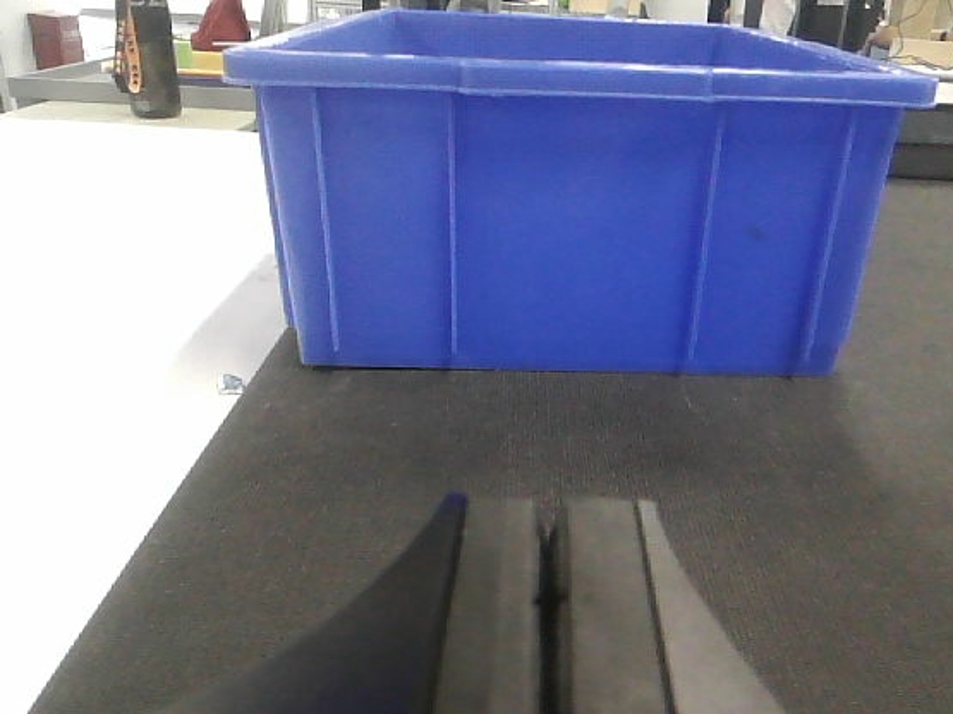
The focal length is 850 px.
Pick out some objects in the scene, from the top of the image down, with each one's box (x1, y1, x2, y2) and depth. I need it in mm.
- black bottle: [118, 0, 182, 118]; 1263 mm
- blue plastic bin: [225, 10, 936, 374]; 438 mm

